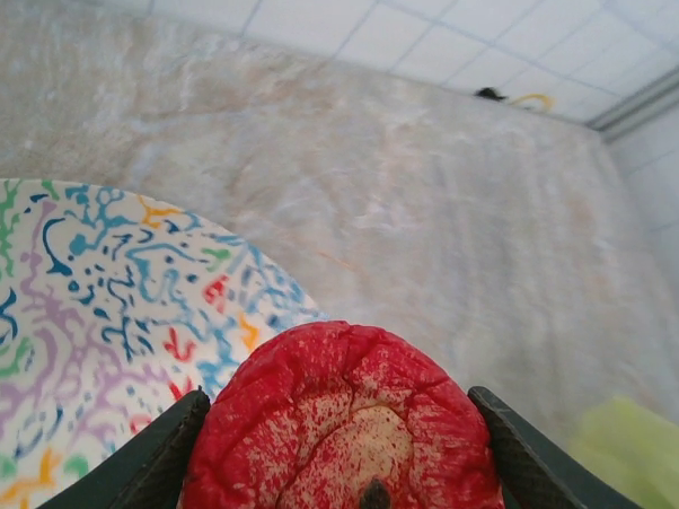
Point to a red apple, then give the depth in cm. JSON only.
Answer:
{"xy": [343, 450], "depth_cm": 7.4}

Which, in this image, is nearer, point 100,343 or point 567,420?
point 100,343

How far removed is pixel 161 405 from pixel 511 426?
136mm

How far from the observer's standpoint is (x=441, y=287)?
0.943 ft

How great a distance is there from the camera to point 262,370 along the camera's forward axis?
3.06 inches

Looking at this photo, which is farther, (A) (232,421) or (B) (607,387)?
(B) (607,387)

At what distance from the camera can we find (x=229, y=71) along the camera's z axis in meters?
0.256

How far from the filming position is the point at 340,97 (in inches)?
11.92

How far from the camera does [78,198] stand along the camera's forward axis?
0.560 feet

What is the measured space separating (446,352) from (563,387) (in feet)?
0.386

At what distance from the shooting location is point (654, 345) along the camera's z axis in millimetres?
429

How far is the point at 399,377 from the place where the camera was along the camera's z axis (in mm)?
81

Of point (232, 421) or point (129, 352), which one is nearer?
point (232, 421)

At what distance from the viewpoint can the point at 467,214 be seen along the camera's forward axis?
33.4cm

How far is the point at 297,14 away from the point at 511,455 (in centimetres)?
30.5

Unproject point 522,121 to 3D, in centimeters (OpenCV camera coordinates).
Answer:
(18.6, -13.5, 45.3)

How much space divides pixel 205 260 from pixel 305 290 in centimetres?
5.6

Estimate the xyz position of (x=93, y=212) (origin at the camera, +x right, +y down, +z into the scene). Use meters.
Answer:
(-0.098, -0.017, 0.174)
